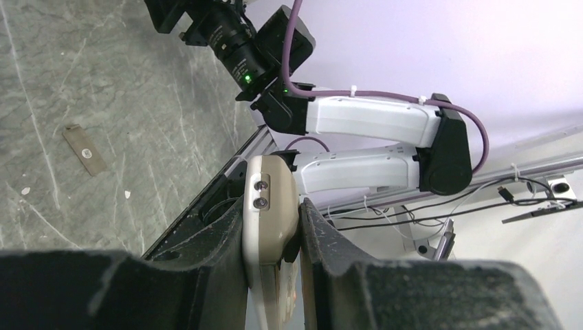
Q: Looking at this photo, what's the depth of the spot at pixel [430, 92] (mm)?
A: 692 millimeters
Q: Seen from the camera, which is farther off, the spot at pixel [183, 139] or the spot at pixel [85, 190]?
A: the spot at pixel [183, 139]
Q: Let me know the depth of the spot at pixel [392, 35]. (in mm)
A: 638 millimeters
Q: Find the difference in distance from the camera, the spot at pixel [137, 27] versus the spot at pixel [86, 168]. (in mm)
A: 136 millimeters
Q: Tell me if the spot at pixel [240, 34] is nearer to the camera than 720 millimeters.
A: yes
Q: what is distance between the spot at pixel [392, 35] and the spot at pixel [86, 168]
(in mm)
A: 616 millimeters
